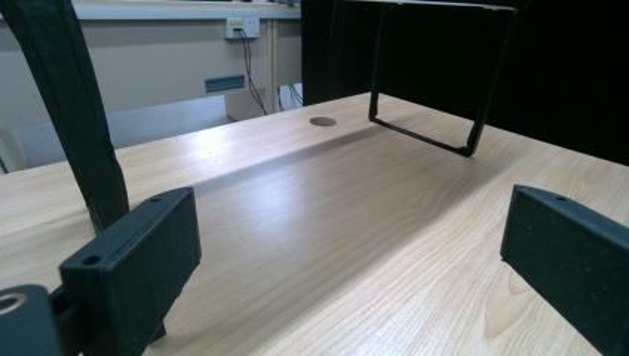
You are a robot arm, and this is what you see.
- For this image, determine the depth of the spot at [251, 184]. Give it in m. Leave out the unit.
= 0.488
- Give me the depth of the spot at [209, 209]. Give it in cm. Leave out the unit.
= 42.7
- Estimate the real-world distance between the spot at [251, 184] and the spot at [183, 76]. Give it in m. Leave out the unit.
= 1.355
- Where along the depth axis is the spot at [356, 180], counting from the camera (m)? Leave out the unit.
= 0.514
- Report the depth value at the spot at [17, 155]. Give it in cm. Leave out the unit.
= 145.1
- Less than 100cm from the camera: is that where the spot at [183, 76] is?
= No.
